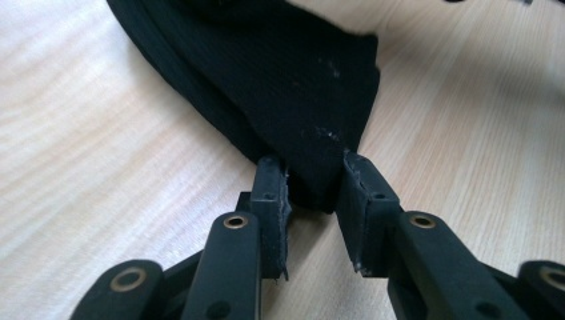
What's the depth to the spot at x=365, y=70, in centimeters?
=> Depth: 16.1 cm.
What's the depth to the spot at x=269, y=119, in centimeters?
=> It's about 10.2 cm away.
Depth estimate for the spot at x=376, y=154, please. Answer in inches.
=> Roughly 5.3 in.
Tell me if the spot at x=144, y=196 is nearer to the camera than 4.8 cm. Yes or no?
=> No
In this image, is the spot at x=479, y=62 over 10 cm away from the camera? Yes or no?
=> Yes
